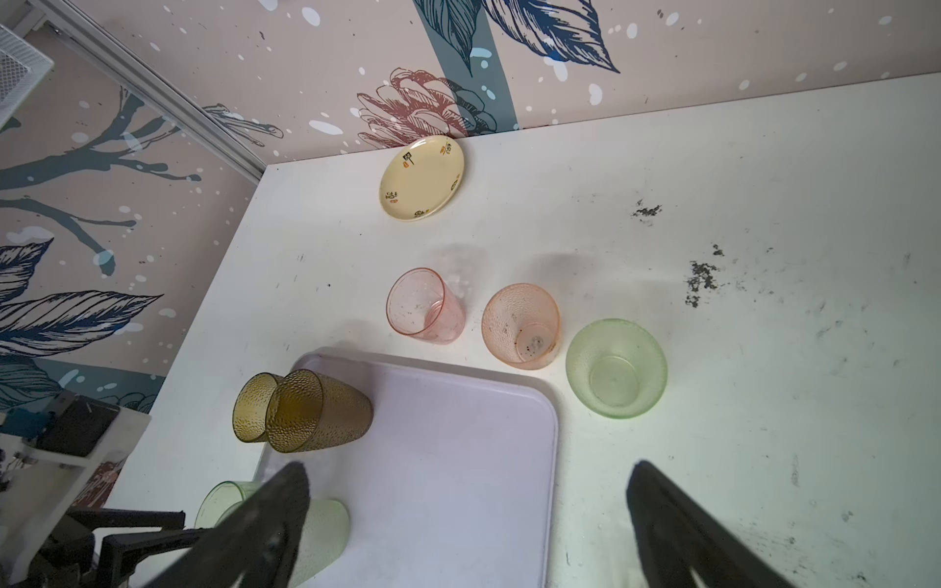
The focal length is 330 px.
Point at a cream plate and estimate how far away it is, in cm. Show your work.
Location: (423, 174)
Endpoints: (390, 216), (454, 139)
Apparent span = sqrt((454 - 390)^2 + (216 - 139)^2) = 100 px
True span: about 15.1 cm
Depth = focal length * true span / apparent span = 330 * 15.1 / 100 = 49.8 cm
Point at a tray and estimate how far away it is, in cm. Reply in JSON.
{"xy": [442, 482], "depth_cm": 35.2}
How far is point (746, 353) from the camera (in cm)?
29.5
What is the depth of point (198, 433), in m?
0.523
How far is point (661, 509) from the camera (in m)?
0.080
